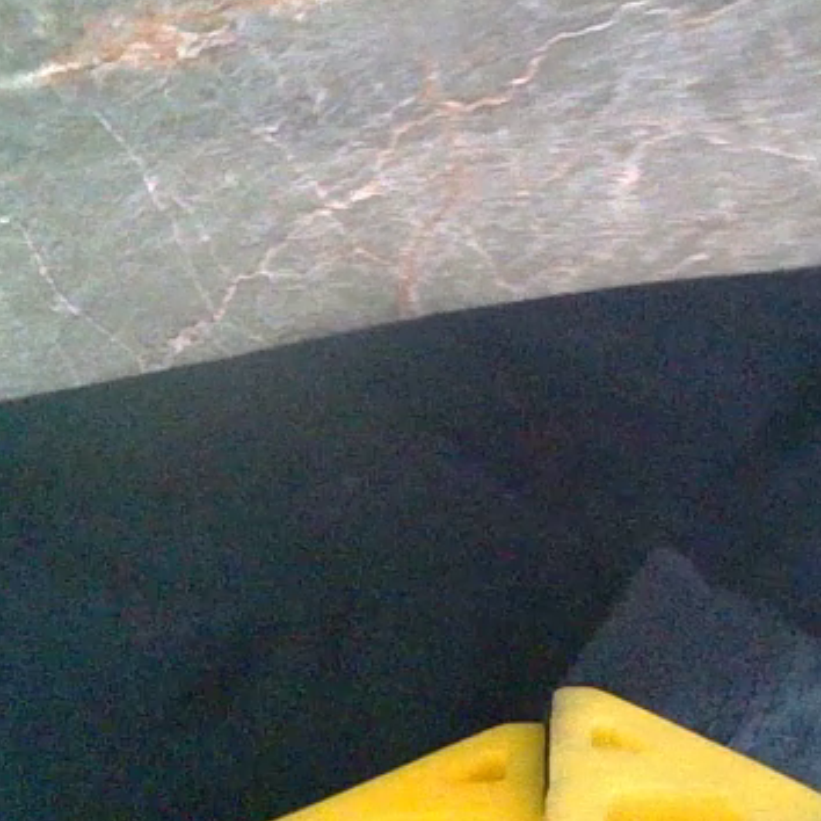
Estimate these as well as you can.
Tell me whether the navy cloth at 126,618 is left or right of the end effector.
left
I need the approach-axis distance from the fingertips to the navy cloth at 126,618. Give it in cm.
4.4
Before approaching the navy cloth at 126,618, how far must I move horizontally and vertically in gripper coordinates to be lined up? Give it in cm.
6.7 to the left, 2.1 down
